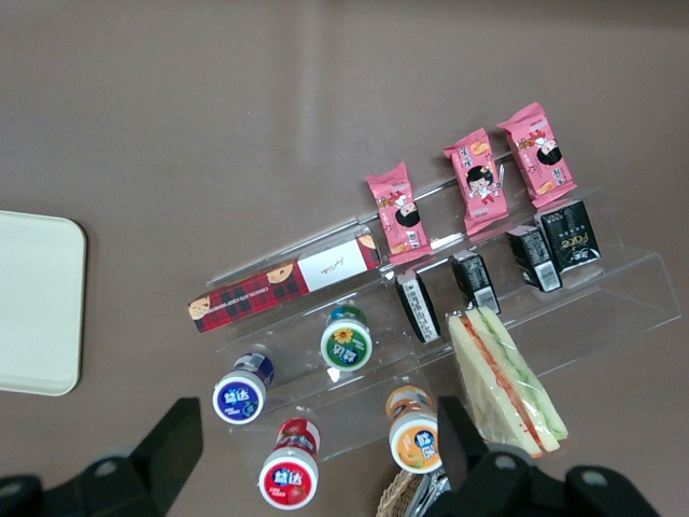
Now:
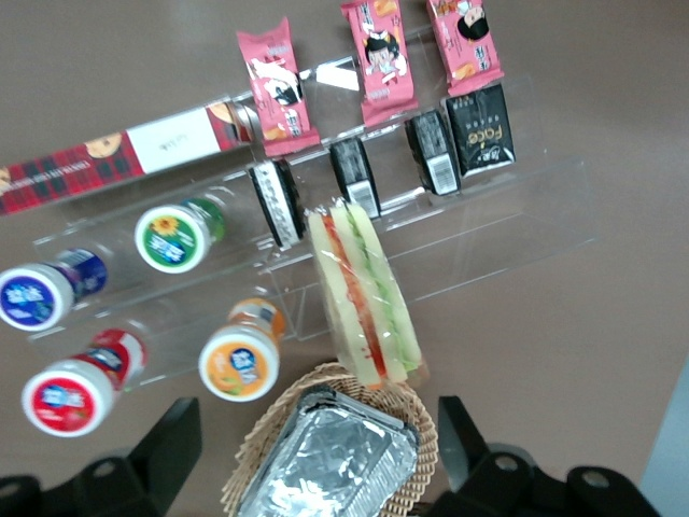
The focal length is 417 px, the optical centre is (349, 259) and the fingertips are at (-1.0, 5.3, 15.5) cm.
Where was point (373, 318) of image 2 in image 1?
[522, 399]
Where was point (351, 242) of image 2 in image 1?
[489, 338]
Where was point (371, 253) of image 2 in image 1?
[507, 346]
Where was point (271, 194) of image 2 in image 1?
[416, 302]
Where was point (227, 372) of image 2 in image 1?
[413, 450]
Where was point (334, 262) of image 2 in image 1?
[479, 355]
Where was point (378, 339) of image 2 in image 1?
[530, 416]
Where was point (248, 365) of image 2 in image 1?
[428, 443]
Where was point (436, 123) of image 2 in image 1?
[539, 238]
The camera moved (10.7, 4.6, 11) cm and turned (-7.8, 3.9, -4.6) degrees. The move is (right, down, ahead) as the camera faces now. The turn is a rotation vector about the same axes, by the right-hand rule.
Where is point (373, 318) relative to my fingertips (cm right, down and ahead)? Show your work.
Same point in image 1: (522, 399)
Lens distortion: small
Without the rotation = (522, 399) rotated by (7.8, -3.9, 4.6) degrees = (475, 347)
Parallax in x = 475 − 373 = 102 px
Pixels from centre = 475 − 349 = 126 px
Depth = (focal length × move right − pixels from centre × move ahead) / parallax = (417 × 10.7 − 126 × 11) / 102 = (4461.9 − 1386) / 102 = 3075.9 / 102 = 30.2 cm
Right of the camera = (x − centre x) × depth / focal length = (373 − 349) × 30.2 / 417 = 1.7 cm
Down from the camera = (y − centre y) × depth / focal length = (318 − 259) × 30.2 / 417 = 4.3 cm
From the fingertips = (right, down, depth) − fingertips = (1.7, 4.3, 30.2) − (-1.0, 5.3, 15.5) = (2.7, -1.0, 14.7) cm
If I closed now, would that point be between the fingertips? no
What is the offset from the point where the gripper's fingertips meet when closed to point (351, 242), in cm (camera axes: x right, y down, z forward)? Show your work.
Same point in image 1: (489, 338)
Lens distortion: small
Without the rotation = (489, 338) rotated by (7.8, -3.9, 4.6) degrees = (452, 289)
Parallax in x = 452 − 351 = 101 px
Pixels from centre = 452 − 349 = 103 px
Depth = (focal length × move right − pixels from centre × move ahead) / parallax = (417 × 10.7 − 103 × 11) / 101 = (4461.9 − 1133) / 101 = 3328.9 / 101 = 33.0 cm
Right of the camera = (x − centre x) × depth / focal length = (351 − 349) × 33.0 / 417 = 0.2 cm
Down from the camera = (y − centre y) × depth / focal length = (242 − 259) × 33.0 / 417 = -1.3 cm
From the fingertips = (right, down, depth) − fingertips = (0.2, -1.3, 33.0) − (-1.0, 5.3, 15.5) = (1.2, -6.6, 17.5) cm
If I closed now, would that point be between the fingertips? no
